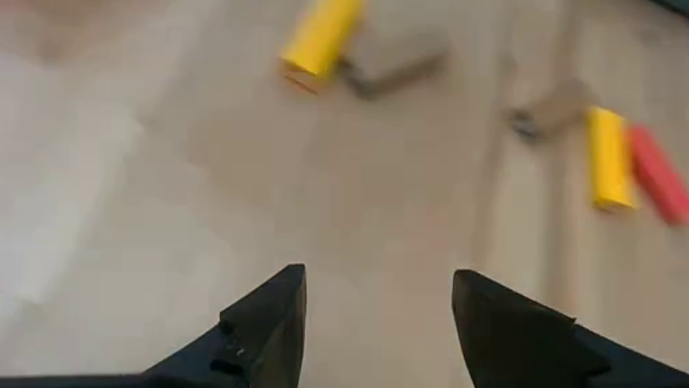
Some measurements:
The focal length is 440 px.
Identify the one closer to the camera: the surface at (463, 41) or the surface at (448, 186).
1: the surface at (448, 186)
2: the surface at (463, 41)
1
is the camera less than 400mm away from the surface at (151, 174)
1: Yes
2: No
1
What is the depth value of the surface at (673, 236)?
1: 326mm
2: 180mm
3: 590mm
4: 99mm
1
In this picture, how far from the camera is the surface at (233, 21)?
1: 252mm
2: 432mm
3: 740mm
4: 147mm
1
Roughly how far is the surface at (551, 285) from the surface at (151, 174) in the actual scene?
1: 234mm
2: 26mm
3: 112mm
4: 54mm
1
